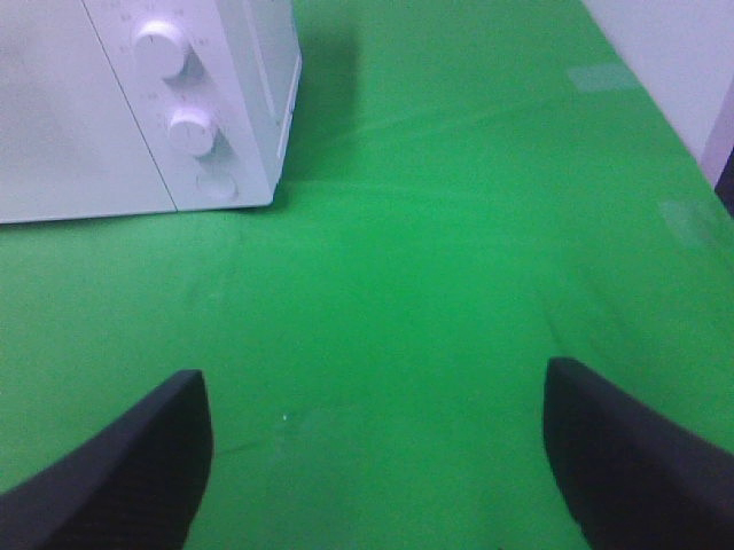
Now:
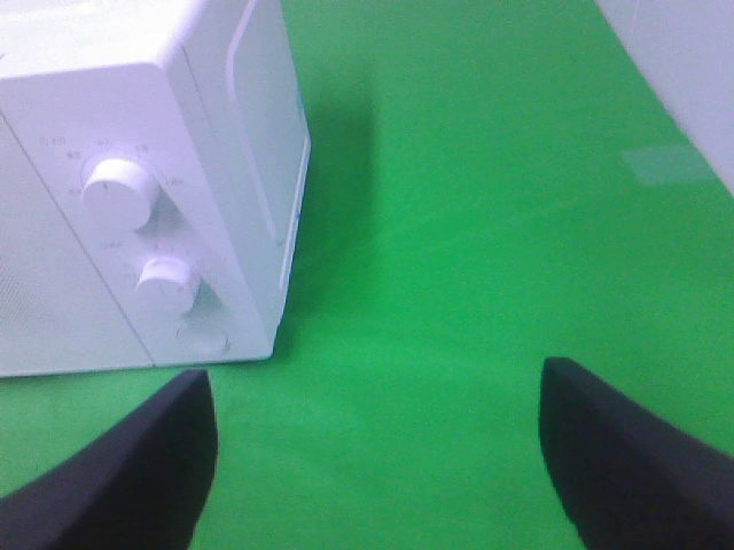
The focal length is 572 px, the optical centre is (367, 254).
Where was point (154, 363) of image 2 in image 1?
[177, 208]
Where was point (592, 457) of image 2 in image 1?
on the gripper
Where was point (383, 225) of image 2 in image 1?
[364, 121]
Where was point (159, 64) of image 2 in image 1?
out of view
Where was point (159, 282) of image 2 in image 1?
[187, 125]
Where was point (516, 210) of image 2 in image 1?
[475, 110]
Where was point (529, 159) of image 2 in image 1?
[489, 74]
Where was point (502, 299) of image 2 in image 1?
[458, 171]
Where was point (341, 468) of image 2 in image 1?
[326, 277]
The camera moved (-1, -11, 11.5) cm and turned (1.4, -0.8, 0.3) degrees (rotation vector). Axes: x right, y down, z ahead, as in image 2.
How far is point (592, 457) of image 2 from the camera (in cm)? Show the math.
Match in image 1: it moves with the camera, so can't triangulate
Depth by eye ≈ 9.4 cm
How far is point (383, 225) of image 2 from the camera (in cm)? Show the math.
Match in image 1: (364, 121)
Lens distortion: small
Without the rotation = (364, 121) rotated by (-1.4, 0.8, -0.3) degrees = (371, 136)
Disparity in y = 136 - 225 = -89 px
Pixels from centre = 136 - 254 = -118 px
Depth = (focal length * move down - pixels from centre * move ahead) / disparity = (572 * (-11) - (-118) * 11.5) / (-89) = (-6292 - (-1357)) / (-89) = -4935 / (-89) = 55.4 cm
